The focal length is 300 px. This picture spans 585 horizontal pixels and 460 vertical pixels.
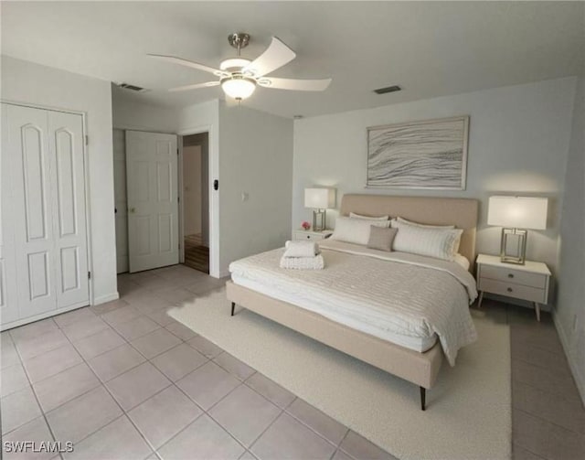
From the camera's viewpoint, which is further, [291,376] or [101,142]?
[101,142]

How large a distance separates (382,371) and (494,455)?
2.68 feet

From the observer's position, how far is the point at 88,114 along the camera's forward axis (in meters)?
3.25

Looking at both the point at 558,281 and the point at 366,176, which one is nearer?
the point at 558,281

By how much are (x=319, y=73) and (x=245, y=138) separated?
1870mm

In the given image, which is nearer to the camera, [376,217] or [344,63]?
[344,63]

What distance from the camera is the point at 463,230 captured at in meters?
3.62

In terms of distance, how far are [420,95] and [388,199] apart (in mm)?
1353

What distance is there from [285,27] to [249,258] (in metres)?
2.11

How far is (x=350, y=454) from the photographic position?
165 centimetres

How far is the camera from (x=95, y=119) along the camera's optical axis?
3.30 meters

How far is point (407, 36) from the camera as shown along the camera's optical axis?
7.42 ft

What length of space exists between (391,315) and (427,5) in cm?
198

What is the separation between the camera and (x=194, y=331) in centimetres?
293

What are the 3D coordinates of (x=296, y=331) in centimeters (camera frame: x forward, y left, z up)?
(281, -4, -94)

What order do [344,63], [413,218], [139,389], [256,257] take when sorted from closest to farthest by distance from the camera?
[139,389]
[344,63]
[256,257]
[413,218]

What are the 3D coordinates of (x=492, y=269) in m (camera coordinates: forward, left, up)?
(3.31, -2.17, -0.43)

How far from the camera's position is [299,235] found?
4.98 metres

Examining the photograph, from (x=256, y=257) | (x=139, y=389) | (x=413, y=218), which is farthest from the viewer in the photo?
(x=413, y=218)

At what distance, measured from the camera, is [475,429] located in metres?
1.81

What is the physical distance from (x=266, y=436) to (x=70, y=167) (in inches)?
125

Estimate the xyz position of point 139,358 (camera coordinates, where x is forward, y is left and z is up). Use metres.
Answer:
(2.48, 1.25, -1.05)

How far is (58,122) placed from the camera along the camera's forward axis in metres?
3.04
